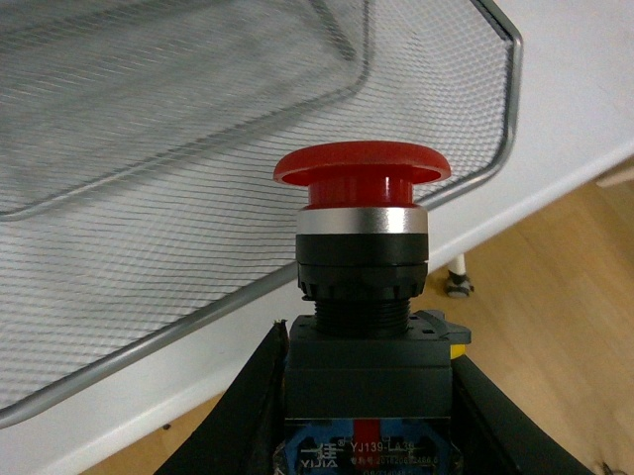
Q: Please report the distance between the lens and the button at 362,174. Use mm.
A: Approximately 79 mm.
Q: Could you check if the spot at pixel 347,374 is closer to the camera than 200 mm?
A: Yep.
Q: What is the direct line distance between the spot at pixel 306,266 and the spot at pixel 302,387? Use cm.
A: Approximately 2.4 cm.
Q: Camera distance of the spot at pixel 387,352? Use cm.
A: Approximately 7.6 cm.
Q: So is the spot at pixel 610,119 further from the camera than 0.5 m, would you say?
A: Nope.
